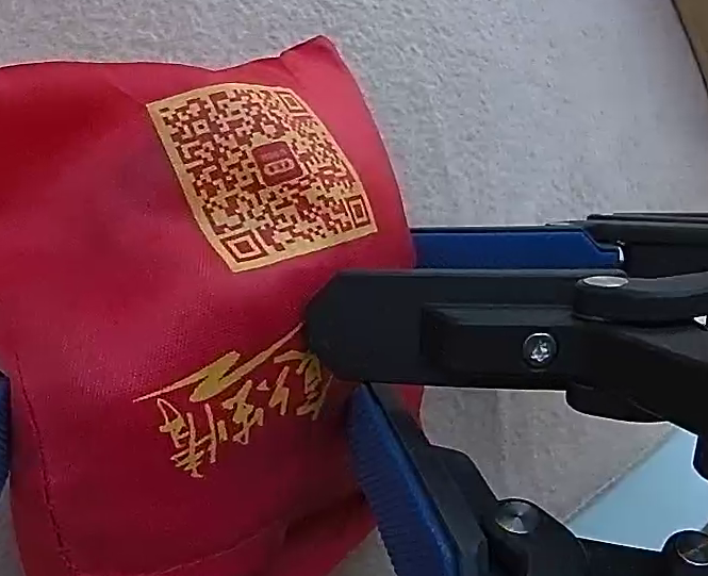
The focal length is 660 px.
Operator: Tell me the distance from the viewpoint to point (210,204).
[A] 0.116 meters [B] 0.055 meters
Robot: [A]
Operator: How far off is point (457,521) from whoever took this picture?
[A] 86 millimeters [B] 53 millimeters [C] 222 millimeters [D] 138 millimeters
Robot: [A]
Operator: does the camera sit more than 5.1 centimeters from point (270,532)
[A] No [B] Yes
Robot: [B]
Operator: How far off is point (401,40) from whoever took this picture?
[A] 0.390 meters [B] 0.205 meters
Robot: [B]
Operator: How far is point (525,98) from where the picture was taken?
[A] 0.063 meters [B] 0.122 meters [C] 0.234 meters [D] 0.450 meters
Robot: [C]
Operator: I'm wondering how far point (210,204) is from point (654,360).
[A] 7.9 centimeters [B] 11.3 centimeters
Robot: [A]
